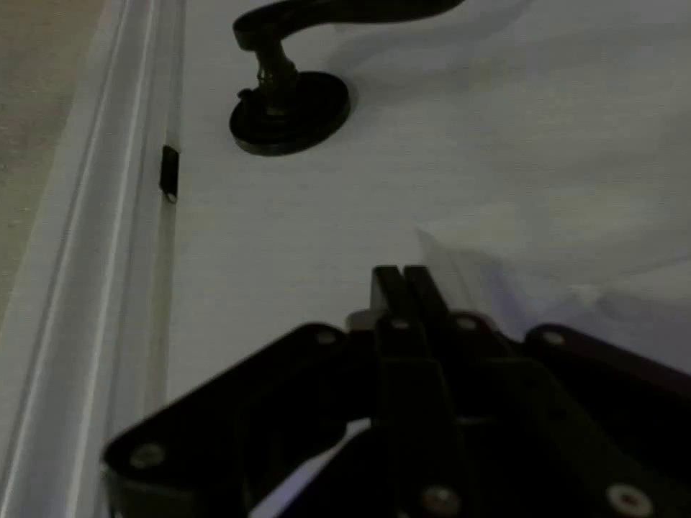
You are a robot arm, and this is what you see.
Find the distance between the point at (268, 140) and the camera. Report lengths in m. It's 0.280 m away.
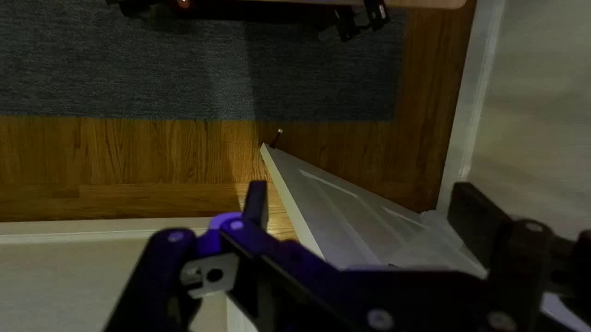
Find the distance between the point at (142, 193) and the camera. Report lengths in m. It's 1.291 m away.
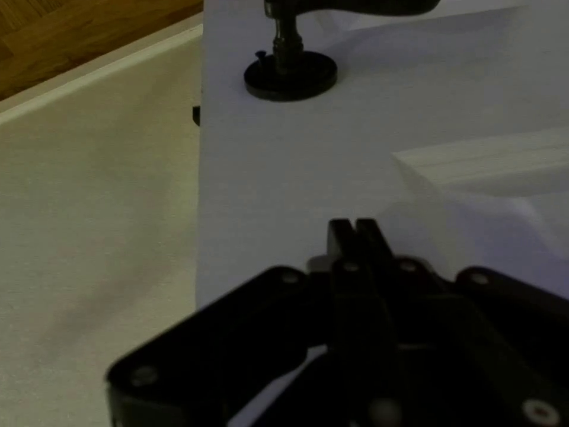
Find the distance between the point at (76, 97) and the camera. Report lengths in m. It's 1.048 m away.
